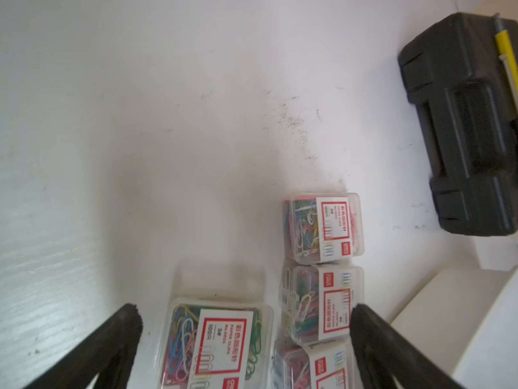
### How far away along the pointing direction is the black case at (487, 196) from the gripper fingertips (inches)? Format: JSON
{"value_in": 5.7}

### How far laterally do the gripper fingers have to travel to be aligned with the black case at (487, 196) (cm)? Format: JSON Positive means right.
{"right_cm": 26.2}

